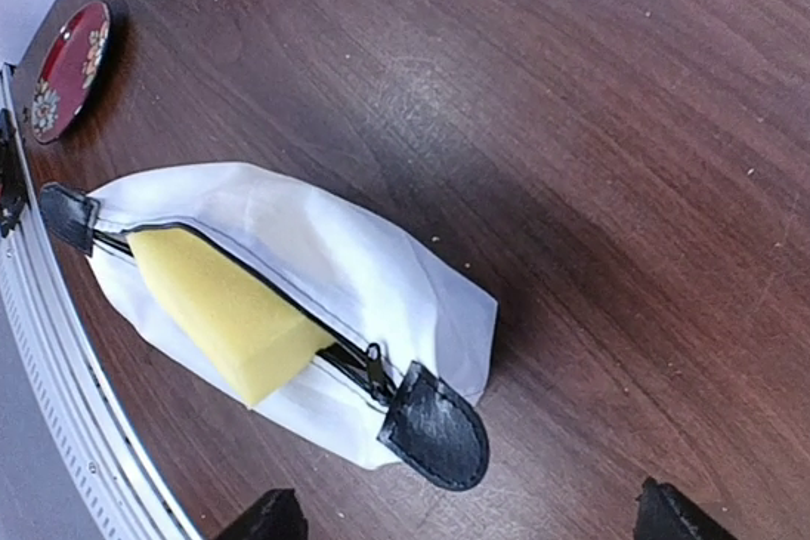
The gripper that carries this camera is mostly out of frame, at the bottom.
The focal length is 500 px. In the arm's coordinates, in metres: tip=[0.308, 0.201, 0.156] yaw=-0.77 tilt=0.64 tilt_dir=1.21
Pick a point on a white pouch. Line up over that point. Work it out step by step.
White pouch: at (386, 397)
Where the gripper would land: (553, 410)
Error right in the picture ≈ -0.040 m
Error up in the picture ≈ 0.018 m
Picture right, in the arm's axes = (cos(yaw), sin(yaw)) = (cos(-0.77), sin(-0.77)) = (0.718, -0.696)
Picture up, in the arm's axes = (-sin(yaw), cos(yaw)) = (0.696, 0.718)
Move = error right × picture right + error up × picture up = -0.040 × (0.718, -0.696) + 0.018 × (0.696, 0.718) = (-0.016, 0.041) m
Target = tip + move = (0.308, 0.201) + (-0.016, 0.041) = (0.292, 0.242) m
Length of the move = √((-0.016)² + 0.041²) = 0.044 m
Already lined up (within 0.02 m)? 0.044 ≥ 0.02, so no
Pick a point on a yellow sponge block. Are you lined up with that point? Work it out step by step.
Yellow sponge block: at (257, 341)
Where the gripper would land: (553, 410)
Error right in the picture ≈ -0.086 m
Error up in the picture ≈ 0.035 m
Picture right, in the arm's axes = (cos(yaw), sin(yaw)) = (cos(-0.77), sin(-0.77)) = (0.718, -0.696)
Picture up, in the arm's axes = (-sin(yaw), cos(yaw)) = (0.696, 0.718)
Move = error right × picture right + error up × picture up = -0.086 × (0.718, -0.696) + 0.035 × (0.696, 0.718) = (-0.037, 0.085) m
Target = tip + move = (0.308, 0.201) + (-0.037, 0.085) = (0.271, 0.286) m
Length of the move = √((-0.037)² + 0.085²) = 0.093 m
Lined up (within 0.02 m)? 0.093 ≥ 0.02, so no
